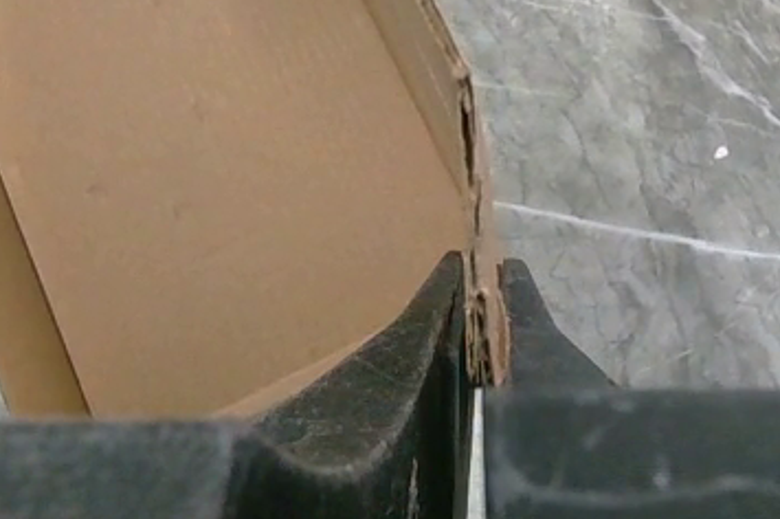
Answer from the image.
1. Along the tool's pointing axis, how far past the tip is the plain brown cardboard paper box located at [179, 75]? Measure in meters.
0.115 m
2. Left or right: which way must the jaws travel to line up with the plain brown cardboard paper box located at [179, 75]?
Left
